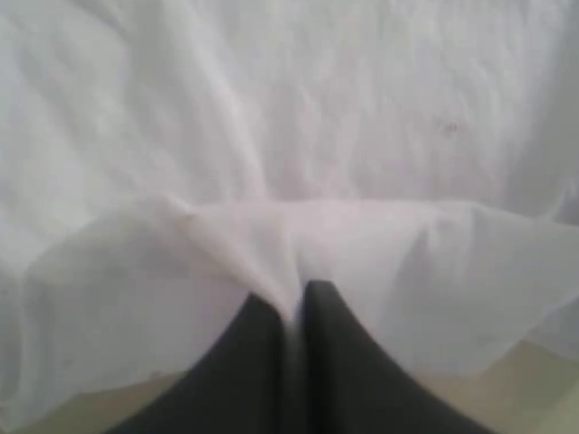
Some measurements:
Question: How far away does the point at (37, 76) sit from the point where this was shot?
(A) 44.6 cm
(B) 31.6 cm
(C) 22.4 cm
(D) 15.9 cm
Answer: D

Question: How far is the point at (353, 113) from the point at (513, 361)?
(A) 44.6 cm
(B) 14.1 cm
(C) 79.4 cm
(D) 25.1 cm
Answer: B

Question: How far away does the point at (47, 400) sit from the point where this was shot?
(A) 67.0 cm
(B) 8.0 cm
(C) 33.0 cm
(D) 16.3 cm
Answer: D

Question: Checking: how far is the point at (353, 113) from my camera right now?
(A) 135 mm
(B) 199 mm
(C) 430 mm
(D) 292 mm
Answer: B

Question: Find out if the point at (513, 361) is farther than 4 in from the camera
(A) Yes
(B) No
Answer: A

